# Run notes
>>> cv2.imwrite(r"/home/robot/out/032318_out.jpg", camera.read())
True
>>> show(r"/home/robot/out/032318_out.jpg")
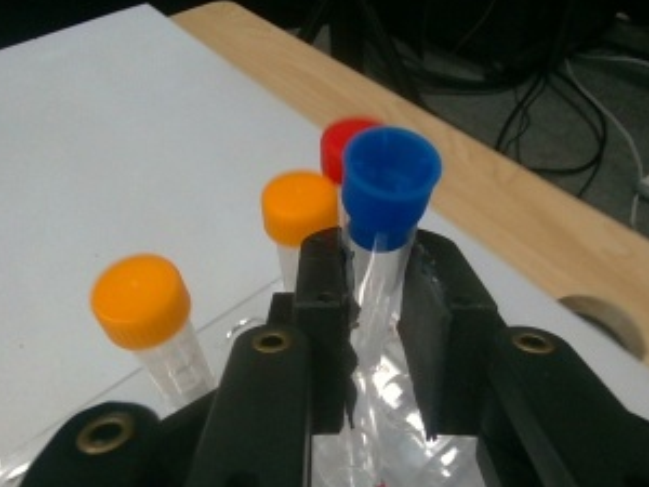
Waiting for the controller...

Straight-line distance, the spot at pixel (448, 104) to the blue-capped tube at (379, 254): 1505 millimetres.
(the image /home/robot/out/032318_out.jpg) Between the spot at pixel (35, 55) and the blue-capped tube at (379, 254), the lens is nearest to the blue-capped tube at (379, 254).
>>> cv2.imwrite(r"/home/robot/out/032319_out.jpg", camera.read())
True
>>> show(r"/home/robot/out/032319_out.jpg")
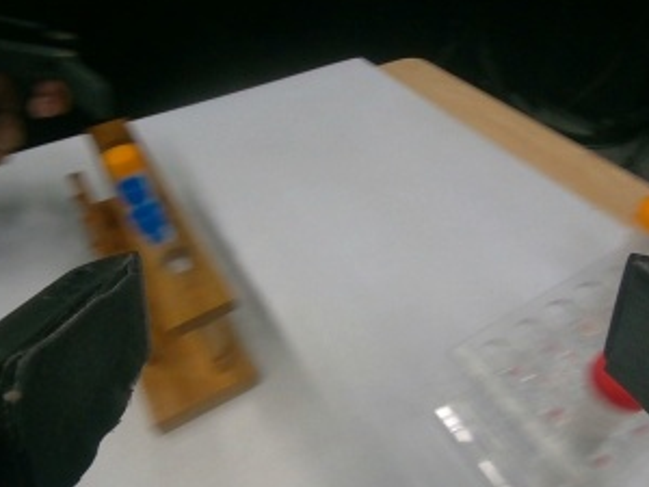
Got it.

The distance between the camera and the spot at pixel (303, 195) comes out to 445 millimetres.
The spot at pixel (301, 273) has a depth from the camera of 373 millimetres.
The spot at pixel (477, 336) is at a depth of 237 millimetres.
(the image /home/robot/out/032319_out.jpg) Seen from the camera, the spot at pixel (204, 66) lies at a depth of 1168 millimetres.
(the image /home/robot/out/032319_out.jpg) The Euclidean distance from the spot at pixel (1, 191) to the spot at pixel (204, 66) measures 788 millimetres.
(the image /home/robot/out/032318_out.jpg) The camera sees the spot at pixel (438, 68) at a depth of 1485 millimetres.
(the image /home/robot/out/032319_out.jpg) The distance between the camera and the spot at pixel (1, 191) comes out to 483 millimetres.
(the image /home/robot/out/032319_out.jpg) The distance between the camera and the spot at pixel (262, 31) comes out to 1198 millimetres.
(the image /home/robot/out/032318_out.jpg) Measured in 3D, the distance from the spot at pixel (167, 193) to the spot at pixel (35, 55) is 279 millimetres.
